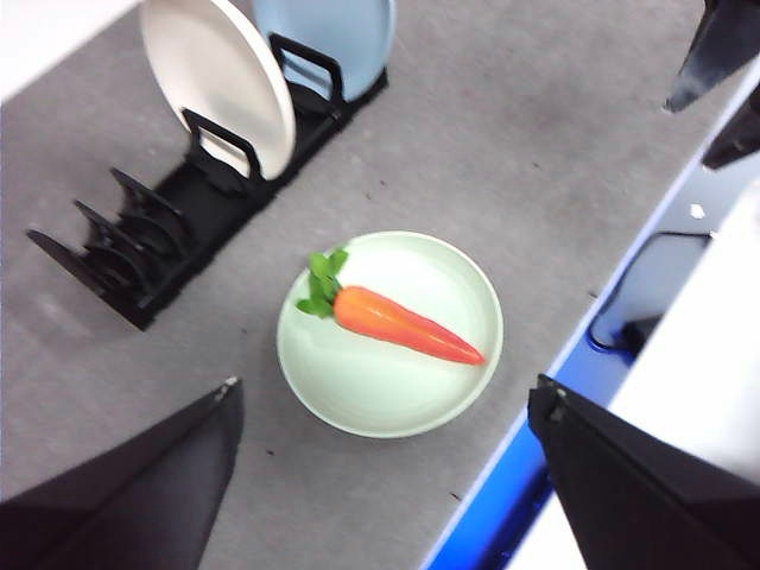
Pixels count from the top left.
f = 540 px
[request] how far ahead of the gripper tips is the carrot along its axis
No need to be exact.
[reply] roughly 324 mm
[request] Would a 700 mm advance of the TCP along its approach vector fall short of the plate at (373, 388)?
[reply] nope
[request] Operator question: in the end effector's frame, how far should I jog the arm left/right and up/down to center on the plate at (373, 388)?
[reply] left by 14 mm / down by 182 mm
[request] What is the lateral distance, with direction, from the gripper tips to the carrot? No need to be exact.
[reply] left by 25 mm
